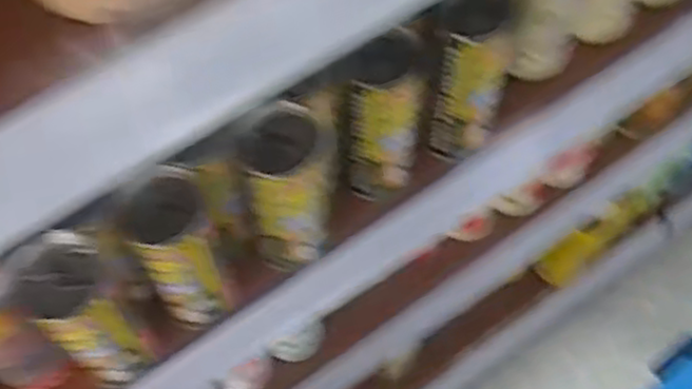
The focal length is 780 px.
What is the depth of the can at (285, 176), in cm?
51.5
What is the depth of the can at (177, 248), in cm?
50.0
